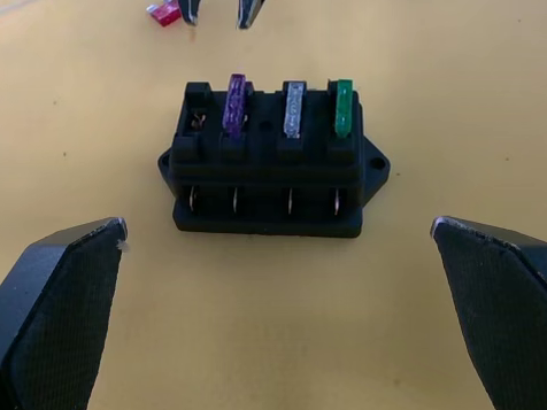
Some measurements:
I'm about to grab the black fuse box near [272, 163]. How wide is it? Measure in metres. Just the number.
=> 0.047
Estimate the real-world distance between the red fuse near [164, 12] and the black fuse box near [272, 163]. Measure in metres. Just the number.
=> 0.117
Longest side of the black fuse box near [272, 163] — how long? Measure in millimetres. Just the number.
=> 77
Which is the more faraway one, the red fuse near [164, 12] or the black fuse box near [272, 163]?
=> red fuse
